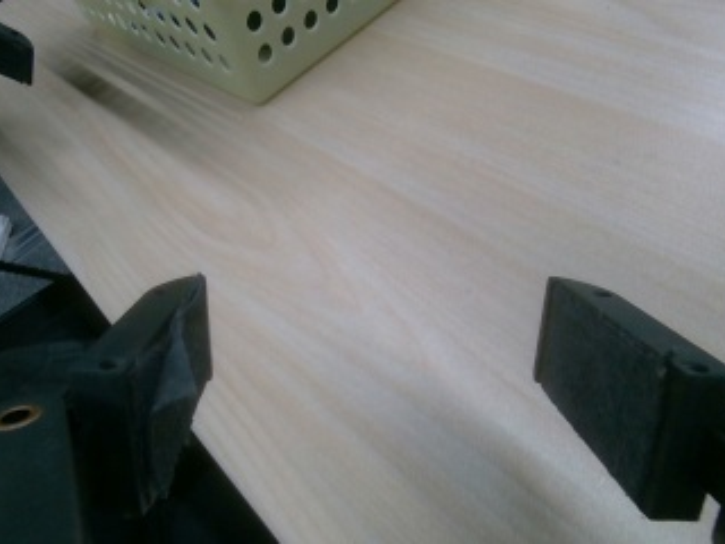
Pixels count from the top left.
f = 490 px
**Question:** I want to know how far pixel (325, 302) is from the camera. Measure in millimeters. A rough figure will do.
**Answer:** 168 millimetres

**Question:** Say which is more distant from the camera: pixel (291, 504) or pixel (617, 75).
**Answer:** Pixel (617, 75)

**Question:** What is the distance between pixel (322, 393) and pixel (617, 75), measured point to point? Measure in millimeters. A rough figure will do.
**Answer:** 174 millimetres

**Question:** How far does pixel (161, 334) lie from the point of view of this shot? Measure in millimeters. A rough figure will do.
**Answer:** 74 millimetres

